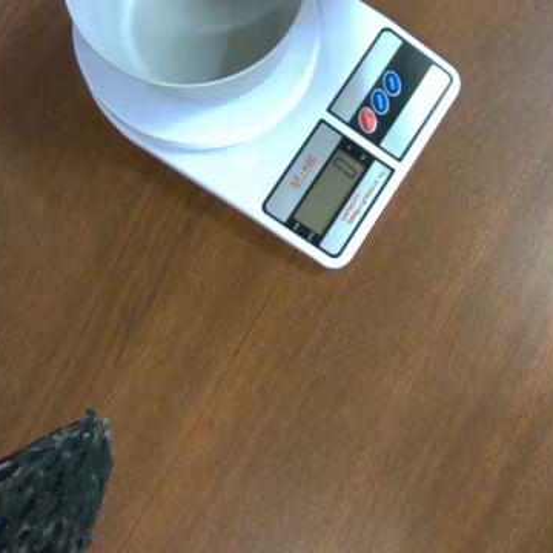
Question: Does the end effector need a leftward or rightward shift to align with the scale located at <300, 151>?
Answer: Left.

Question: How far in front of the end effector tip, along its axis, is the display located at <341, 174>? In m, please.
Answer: 0.233m.

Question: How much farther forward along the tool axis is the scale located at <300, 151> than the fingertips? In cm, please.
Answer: 23.5cm.

